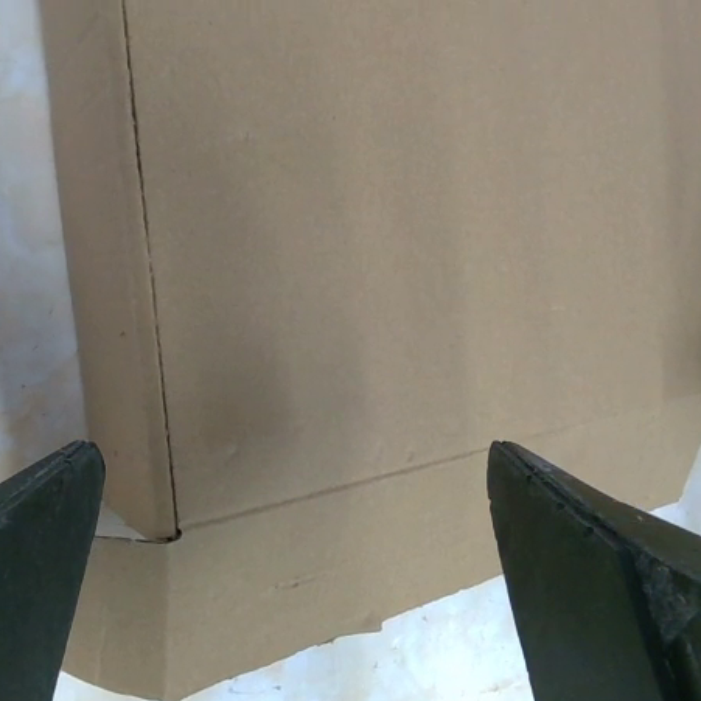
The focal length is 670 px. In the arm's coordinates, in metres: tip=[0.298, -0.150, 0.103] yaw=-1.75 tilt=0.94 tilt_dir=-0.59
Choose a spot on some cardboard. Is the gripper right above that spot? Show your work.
Cardboard: pixel (389, 185)
Spot straight below the gripper: (238, 444)
Gap right in the image ≈ 0.046 m
Gap up in the image ≈ 0.071 m
Image right, in the arm's axes = (cos(yaw), sin(yaw)) = (cos(-1.75), sin(-1.75)) = (-0.178, -0.984)
Image up, in the arm's axes = (-sin(yaw), cos(yaw)) = (0.984, -0.178)
Move = gap right · image right + gap up · image up = 0.046 · (-0.178, -0.984) + 0.071 · (0.984, -0.178) = (0.062, -0.058) m
Goal = tip + move = (0.298, -0.150) + (0.062, -0.058) = (0.360, -0.208) m
Distance to move = √(0.062² + (-0.058)²) = 0.085 m
Lined up (within 0.02 m)? 0.085 ≥ 0.02, so no
